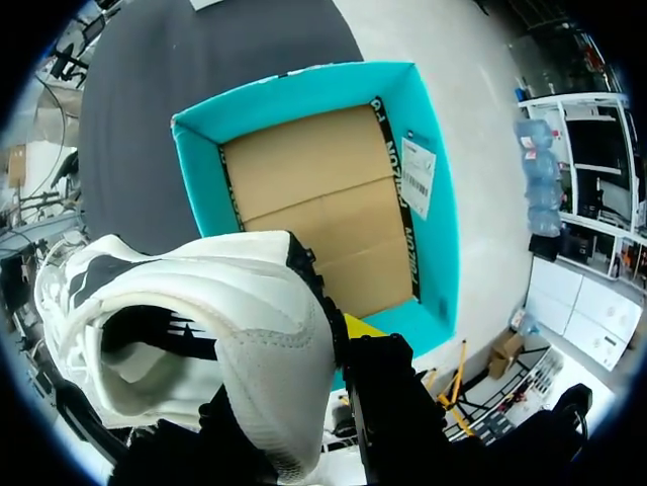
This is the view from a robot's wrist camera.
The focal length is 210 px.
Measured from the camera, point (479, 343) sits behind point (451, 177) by 59.3 inches.
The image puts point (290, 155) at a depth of 12.7 inches.
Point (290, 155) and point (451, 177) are 9.4 inches apart.
